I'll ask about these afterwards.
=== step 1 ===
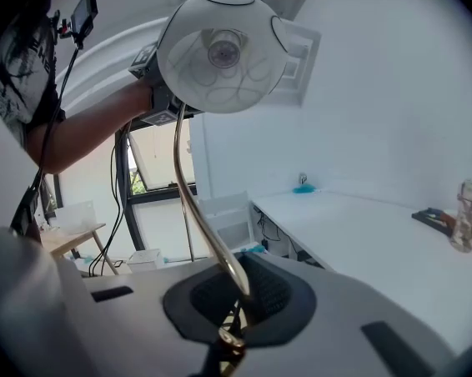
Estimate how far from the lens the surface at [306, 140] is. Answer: Roughly 1049 mm
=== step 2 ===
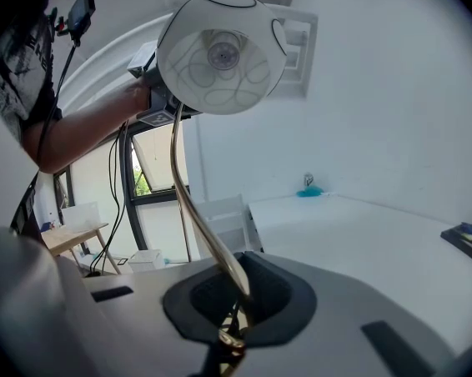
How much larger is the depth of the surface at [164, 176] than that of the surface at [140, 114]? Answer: Roughly 1115 mm
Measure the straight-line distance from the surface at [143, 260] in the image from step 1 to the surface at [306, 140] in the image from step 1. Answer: Roughly 2006 mm
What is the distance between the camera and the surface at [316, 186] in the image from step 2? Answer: Roughly 874 mm
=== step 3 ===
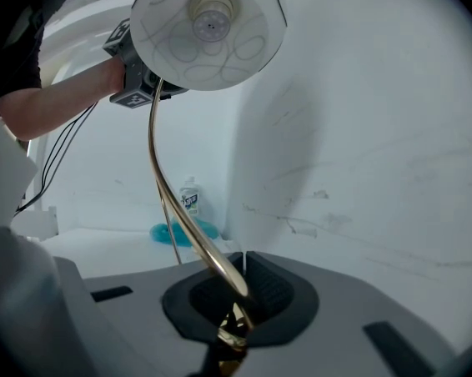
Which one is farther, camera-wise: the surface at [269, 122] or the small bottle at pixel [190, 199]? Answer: The small bottle at pixel [190, 199]
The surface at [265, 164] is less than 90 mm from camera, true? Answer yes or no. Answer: No
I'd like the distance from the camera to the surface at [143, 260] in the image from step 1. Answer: Roughly 1026 mm
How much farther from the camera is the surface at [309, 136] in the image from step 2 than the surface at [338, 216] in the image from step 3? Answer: 825 mm
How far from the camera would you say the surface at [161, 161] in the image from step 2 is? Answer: Roughly 1279 mm
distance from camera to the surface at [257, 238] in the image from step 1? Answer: Roughly 1048 mm
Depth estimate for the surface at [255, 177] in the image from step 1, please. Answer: Roughly 1051 mm
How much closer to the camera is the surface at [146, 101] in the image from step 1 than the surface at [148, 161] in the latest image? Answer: 216 mm
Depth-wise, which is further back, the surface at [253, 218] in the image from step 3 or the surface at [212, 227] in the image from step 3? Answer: The surface at [212, 227] in the image from step 3
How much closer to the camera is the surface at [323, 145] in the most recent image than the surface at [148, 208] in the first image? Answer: 1170 mm
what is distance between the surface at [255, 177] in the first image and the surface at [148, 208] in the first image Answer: Roughly 1218 mm
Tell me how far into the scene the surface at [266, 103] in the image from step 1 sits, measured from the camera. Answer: Roughly 1002 mm
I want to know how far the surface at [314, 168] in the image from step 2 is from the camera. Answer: Roughly 910 mm
